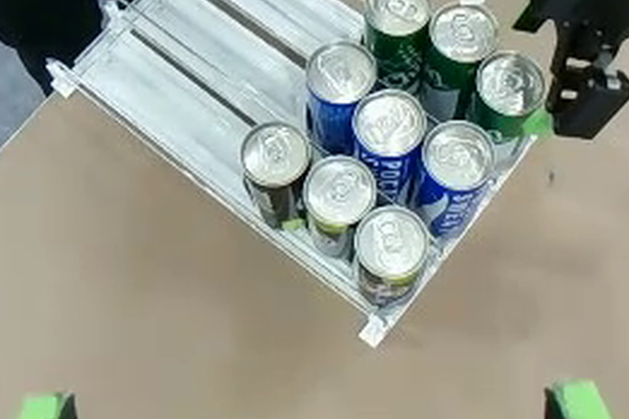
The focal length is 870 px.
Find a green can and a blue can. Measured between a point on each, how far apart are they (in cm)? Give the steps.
Green can: pixel (398, 8), depth ≈ 64.3 cm
Blue can: pixel (459, 152), depth ≈ 59.8 cm
Difference in the image plane ≈ 11.4 cm
Depth difference = 64.3 - 59.8 = 4.5 cm
Distance = sqrt(difference in the image plane^2 + depth difference^2) = sqrt(11.4^2 + 4.5^2) = 12.3 cm
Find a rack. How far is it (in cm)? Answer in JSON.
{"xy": [196, 61], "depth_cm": 78.5}
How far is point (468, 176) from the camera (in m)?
0.59
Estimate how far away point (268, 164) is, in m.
0.62
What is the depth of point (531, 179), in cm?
73.7
